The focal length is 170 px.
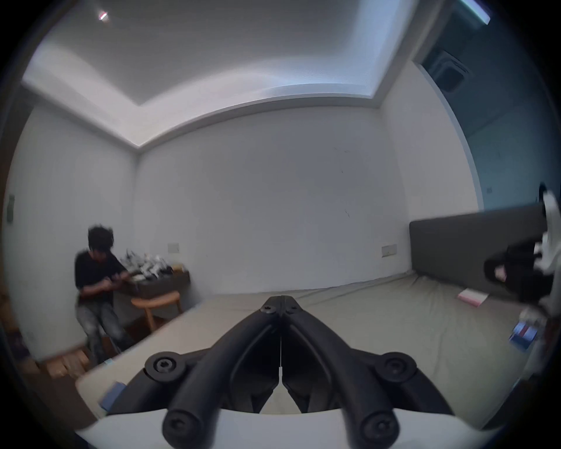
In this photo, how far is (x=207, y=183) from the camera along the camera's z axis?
5.113 ft

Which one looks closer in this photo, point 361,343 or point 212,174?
point 361,343

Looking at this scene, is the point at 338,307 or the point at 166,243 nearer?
the point at 338,307

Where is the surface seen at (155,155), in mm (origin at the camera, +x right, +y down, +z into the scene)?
(-1668, -923, 1671)

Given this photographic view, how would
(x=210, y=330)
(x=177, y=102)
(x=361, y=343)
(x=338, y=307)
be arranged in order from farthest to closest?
(x=177, y=102)
(x=338, y=307)
(x=210, y=330)
(x=361, y=343)

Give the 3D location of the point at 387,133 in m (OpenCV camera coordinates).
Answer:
(1.176, -1.015, 1.412)

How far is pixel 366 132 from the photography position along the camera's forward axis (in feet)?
4.708

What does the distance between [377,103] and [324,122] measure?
0.753m

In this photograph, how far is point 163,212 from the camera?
1.601 metres

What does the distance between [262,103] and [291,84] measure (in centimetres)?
46.1

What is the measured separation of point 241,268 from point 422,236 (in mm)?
1671

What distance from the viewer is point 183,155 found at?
1615mm

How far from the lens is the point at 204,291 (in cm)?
150.4

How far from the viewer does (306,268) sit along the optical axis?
1.418 m

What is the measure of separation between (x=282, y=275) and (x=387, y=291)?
0.893 metres

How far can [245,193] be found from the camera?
1.512 m

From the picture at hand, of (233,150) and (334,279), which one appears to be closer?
(334,279)

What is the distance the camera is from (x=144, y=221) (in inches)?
64.24

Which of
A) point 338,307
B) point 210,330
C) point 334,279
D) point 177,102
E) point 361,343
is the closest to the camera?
point 361,343

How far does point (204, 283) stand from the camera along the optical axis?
1.509m

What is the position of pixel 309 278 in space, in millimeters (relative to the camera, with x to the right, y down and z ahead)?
(253, 468, 1409)

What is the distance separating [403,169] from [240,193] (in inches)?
65.22

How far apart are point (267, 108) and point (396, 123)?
1.372 meters
